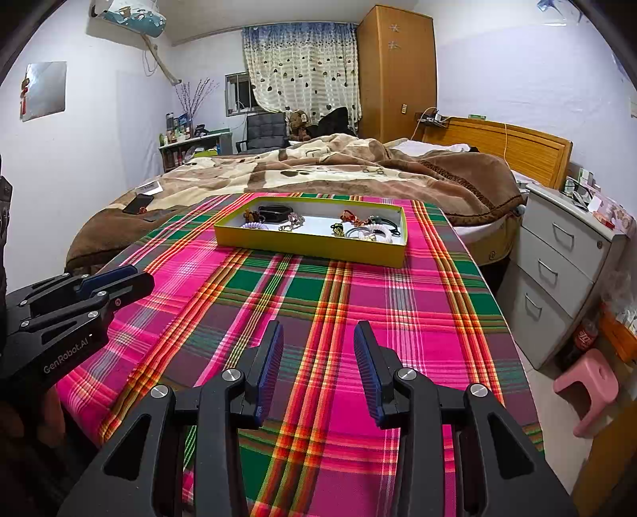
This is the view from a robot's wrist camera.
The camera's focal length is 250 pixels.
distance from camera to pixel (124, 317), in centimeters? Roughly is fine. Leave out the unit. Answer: 22
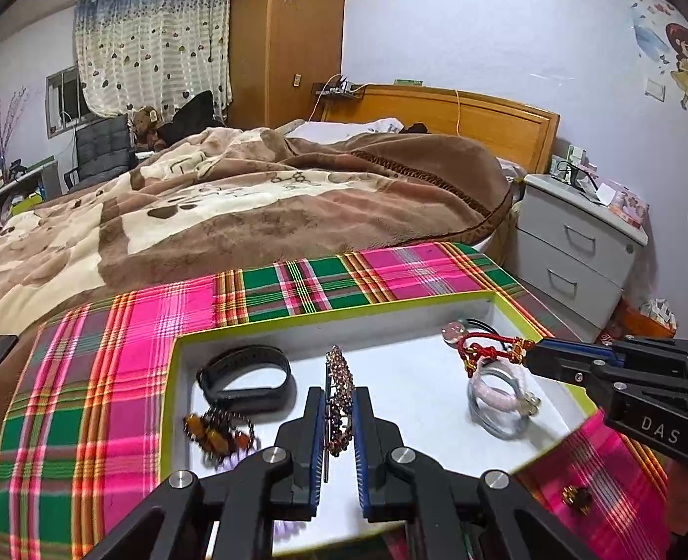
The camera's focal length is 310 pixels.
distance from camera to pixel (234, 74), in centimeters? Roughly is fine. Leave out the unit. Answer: 187
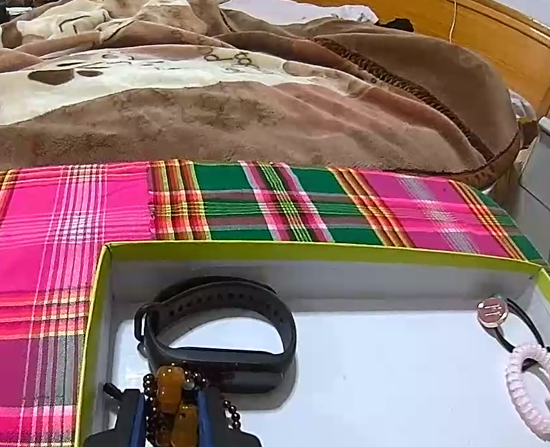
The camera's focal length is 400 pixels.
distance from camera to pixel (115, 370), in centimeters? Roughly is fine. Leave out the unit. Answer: 14
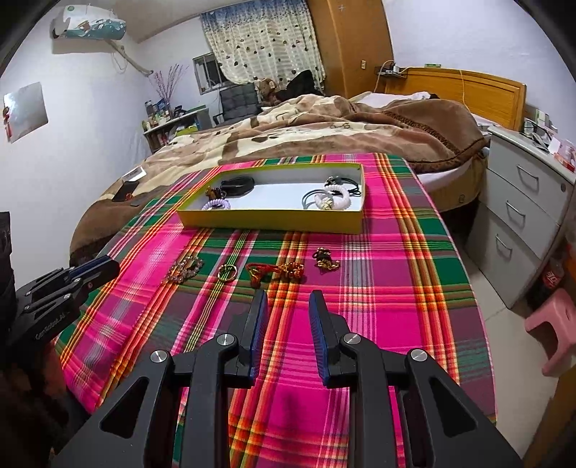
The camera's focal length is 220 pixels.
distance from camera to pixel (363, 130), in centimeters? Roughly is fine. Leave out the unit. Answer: 86
